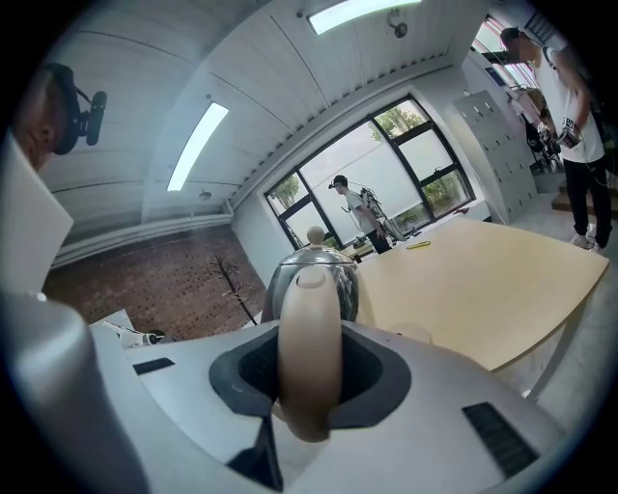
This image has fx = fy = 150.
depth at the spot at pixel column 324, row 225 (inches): 108
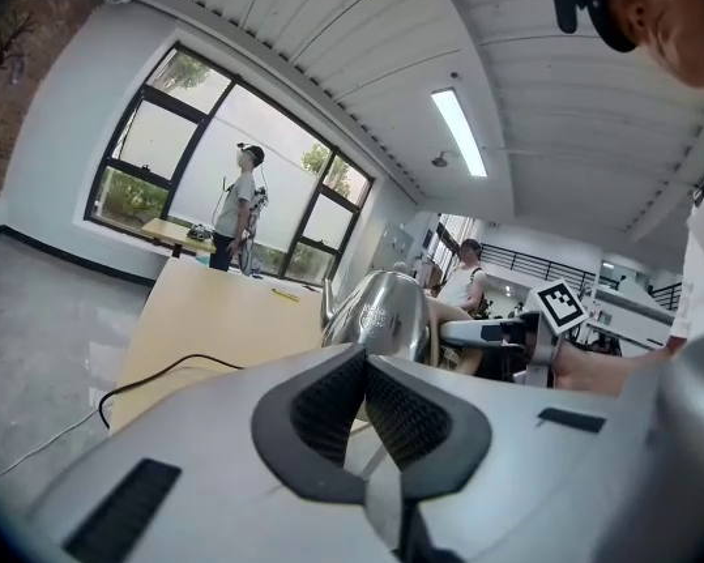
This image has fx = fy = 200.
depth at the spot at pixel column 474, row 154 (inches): 59
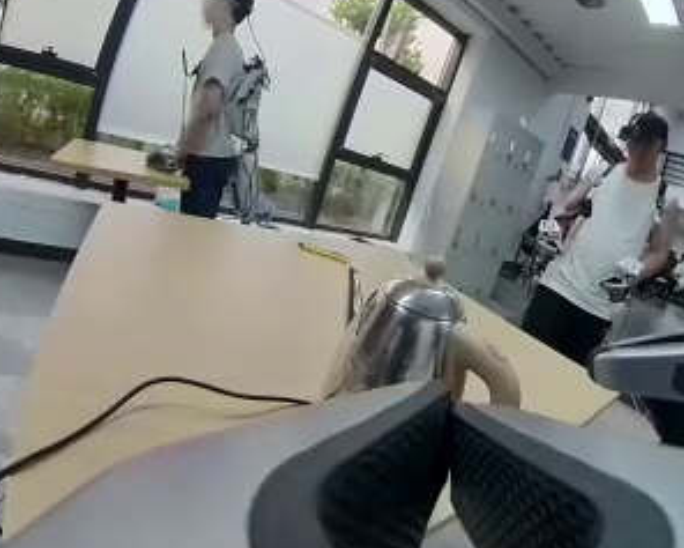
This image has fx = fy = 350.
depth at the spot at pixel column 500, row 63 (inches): 107
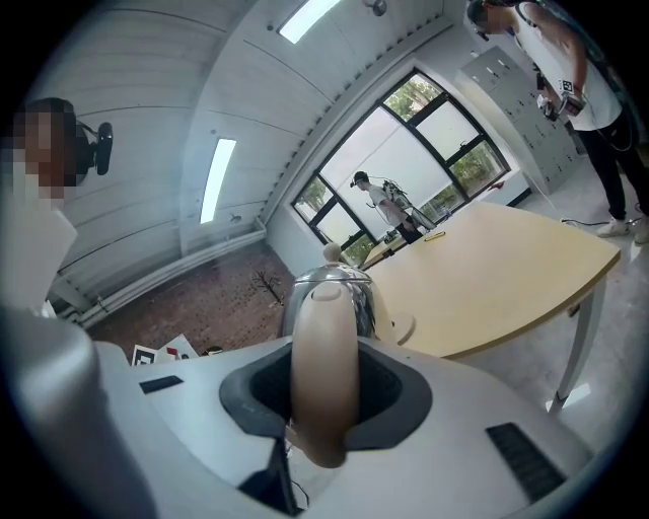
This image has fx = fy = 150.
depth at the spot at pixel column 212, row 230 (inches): 98
